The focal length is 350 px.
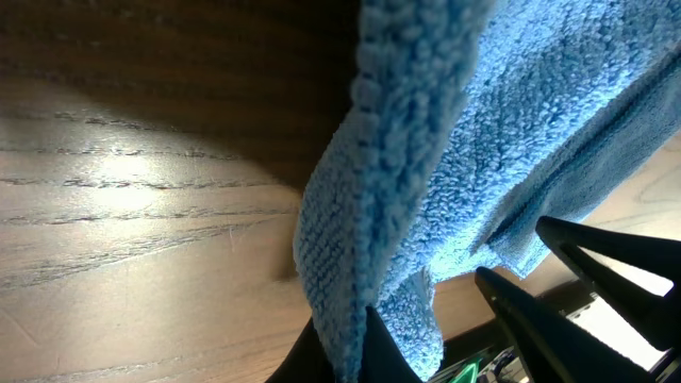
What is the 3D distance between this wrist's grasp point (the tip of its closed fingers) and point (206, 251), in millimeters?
43

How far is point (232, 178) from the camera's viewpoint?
89mm

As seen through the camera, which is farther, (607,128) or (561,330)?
(607,128)

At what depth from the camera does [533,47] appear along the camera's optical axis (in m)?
0.10

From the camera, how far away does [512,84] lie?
0.362ft

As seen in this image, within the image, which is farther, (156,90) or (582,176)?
(582,176)

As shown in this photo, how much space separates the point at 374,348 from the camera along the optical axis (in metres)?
0.07

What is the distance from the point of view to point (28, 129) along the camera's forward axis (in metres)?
0.06

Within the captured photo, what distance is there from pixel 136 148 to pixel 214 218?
2.9 centimetres

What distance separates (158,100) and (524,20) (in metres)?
0.10

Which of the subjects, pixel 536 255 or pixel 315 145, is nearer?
pixel 315 145

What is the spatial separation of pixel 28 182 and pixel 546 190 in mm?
190

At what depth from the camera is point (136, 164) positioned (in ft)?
0.24

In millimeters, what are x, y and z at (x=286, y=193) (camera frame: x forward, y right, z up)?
(102, -17, 0)

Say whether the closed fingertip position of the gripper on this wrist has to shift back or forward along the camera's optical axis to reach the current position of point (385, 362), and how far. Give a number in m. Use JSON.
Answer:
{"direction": "back", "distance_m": 0.035}

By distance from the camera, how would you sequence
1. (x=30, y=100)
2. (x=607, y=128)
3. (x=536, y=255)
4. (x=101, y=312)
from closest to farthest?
(x=30, y=100) < (x=101, y=312) < (x=607, y=128) < (x=536, y=255)

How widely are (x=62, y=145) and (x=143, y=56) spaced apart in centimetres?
2.4

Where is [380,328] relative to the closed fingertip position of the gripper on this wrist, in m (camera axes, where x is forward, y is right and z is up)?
(-0.022, 0.009, 0.005)

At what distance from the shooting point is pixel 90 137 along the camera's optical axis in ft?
0.22

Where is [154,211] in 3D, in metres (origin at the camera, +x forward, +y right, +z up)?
(0.085, -0.046, -0.005)

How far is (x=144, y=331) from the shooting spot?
0.374ft

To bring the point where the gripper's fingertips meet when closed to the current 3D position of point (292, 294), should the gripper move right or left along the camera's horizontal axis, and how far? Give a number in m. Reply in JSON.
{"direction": "left", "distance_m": 0.020}

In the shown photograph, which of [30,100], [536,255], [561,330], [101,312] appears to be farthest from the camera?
[536,255]

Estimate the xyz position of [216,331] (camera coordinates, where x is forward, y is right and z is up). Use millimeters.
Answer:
(134, -49, -54)

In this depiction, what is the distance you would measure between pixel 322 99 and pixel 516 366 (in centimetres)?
41.3

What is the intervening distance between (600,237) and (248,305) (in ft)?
0.51

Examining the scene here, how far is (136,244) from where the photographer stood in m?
0.09
